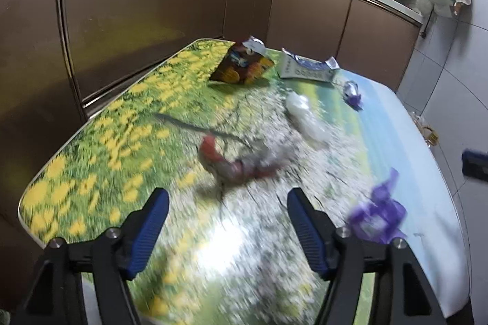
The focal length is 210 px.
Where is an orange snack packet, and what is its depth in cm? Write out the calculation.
Position in the image: (242, 68)
Edges: (224, 83), (264, 43)
Span in pixels = sqrt((264 - 224)^2 + (83 - 43)^2) = 57 px
True span: about 9.5 cm
Distance = focal length * true span / span in pixels = 210 * 9.5 / 57 = 35.0 cm
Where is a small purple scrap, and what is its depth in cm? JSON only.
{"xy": [352, 93], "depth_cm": 34.6}
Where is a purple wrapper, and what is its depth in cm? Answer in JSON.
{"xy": [378, 214], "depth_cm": 14.0}
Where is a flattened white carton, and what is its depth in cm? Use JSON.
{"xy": [307, 69], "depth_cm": 38.8}
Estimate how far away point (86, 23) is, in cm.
25.9
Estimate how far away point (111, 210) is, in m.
0.160
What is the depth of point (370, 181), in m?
0.215
